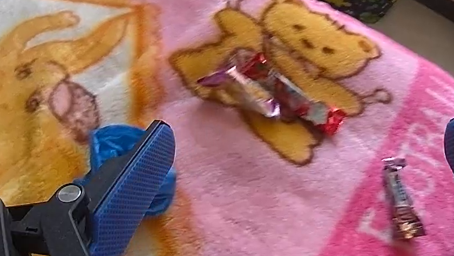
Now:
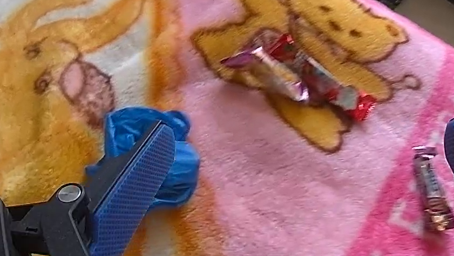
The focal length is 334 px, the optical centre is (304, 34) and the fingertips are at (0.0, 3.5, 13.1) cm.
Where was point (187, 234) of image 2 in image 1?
[166, 241]
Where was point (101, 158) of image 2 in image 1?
[87, 172]
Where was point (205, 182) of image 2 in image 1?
[182, 193]
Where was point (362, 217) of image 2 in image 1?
[331, 225]
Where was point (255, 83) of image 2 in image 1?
[230, 101]
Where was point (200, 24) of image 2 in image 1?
[178, 45]
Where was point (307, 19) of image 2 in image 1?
[280, 38]
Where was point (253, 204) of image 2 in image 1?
[228, 214]
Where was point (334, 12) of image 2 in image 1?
[307, 30]
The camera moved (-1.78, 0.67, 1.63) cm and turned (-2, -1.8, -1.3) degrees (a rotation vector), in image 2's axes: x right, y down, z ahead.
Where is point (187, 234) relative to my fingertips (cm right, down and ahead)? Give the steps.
Same point in image 1: (166, 241)
Lens distortion: too large to triangulate
Depth by eye ~ 17.2 cm
Right of the camera ~ -7.4 cm
Down from the camera ~ 12.6 cm
Offset = (right, down, depth) - fingertips = (-7.4, 12.6, 17.2) - (0.0, 3.5, 13.1) = (-7.4, 9.1, 4.1) cm
Is that point where the fingertips would close? no
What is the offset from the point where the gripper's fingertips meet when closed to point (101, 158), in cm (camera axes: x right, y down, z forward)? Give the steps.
Same point in image 1: (87, 172)
Lens distortion: too large to triangulate
Depth by eye ~ 17.8 cm
Right of the camera ~ -13.4 cm
Down from the camera ~ 8.2 cm
Offset = (right, down, depth) - fingertips = (-13.4, 8.2, 17.8) - (0.0, 3.5, 13.1) = (-13.4, 4.7, 4.7) cm
Is that point where the fingertips would close? no
